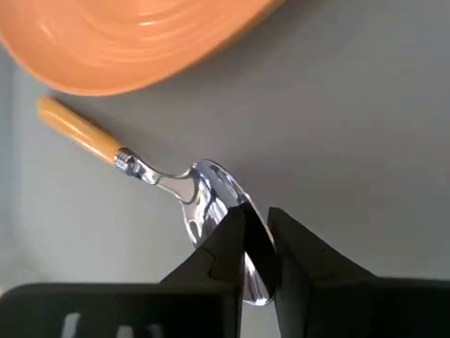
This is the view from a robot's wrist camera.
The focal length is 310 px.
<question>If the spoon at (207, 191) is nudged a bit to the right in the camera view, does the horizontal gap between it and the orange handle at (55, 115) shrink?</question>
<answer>no</answer>
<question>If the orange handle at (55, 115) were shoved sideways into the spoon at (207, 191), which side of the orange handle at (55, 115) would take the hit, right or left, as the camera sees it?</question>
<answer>right</answer>
